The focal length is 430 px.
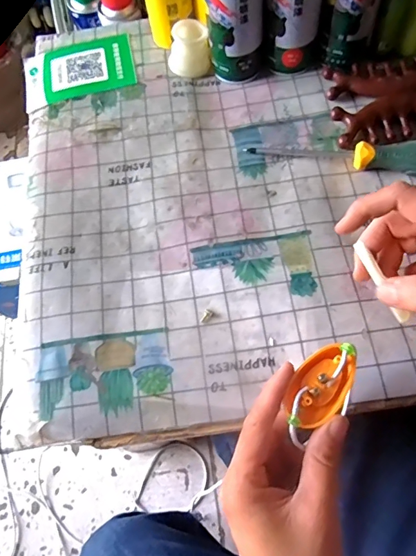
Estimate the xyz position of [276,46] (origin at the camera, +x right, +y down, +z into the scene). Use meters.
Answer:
(0.065, -0.220, 0.406)

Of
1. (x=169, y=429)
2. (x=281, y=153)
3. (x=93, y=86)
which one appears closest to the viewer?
(x=169, y=429)

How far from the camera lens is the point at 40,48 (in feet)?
1.564

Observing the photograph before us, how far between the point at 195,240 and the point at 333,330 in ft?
0.435

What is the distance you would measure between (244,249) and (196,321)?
71 millimetres

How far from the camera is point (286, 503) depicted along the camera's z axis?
236 mm

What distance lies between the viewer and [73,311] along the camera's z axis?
343mm

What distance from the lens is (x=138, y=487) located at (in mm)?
962

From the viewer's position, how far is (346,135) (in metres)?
0.386

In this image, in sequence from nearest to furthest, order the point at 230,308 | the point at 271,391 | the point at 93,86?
the point at 271,391 → the point at 230,308 → the point at 93,86

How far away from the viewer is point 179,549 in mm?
470

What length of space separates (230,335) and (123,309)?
0.291ft

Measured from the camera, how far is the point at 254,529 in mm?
227

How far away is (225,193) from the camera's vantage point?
379mm

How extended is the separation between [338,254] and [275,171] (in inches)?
3.91

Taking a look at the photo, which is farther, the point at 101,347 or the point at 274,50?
the point at 274,50

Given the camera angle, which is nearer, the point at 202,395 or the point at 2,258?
the point at 202,395

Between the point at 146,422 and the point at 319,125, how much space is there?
306mm

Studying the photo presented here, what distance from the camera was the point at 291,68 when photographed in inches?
16.71

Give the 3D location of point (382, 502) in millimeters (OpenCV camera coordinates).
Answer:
(166, 213, 405)

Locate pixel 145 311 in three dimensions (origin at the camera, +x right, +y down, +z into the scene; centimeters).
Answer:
(-5.0, 2.7, 34.3)

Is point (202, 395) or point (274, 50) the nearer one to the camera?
point (202, 395)

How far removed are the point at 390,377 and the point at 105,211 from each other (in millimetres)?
270
